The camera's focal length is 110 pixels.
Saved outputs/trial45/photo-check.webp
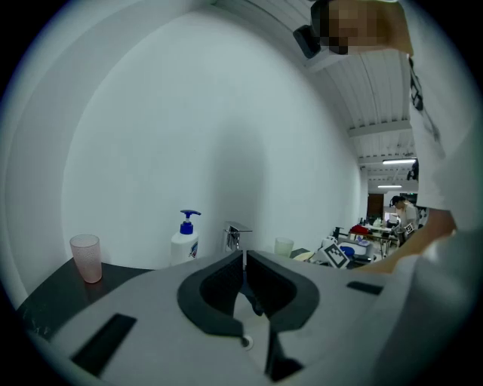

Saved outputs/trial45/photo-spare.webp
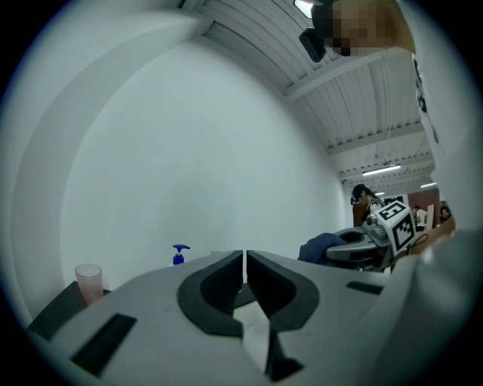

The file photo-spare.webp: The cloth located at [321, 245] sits 19.2 centimeters from the camera.
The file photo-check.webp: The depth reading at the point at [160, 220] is 27.9 centimeters.
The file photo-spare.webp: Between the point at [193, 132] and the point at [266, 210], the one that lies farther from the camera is the point at [266, 210].
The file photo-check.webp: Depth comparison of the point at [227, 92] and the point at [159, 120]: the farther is the point at [227, 92].
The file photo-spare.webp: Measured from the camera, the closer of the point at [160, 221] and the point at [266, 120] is the point at [160, 221].
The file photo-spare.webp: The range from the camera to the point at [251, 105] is 72.2 centimeters.
